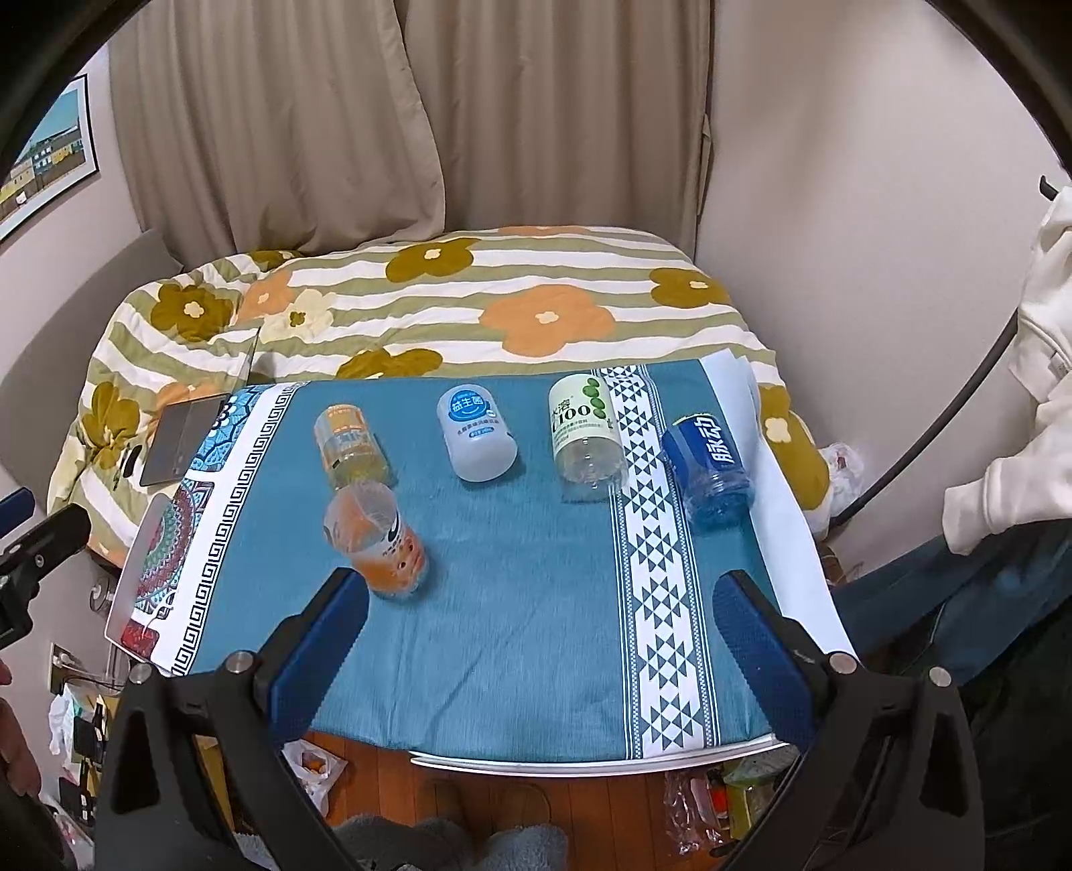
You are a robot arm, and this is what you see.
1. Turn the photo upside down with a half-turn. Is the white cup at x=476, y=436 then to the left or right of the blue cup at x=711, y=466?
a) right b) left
a)
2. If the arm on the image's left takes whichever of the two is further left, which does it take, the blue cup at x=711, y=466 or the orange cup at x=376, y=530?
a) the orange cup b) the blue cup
a)
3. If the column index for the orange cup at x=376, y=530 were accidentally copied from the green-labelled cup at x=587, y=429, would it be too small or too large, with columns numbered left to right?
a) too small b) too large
b)
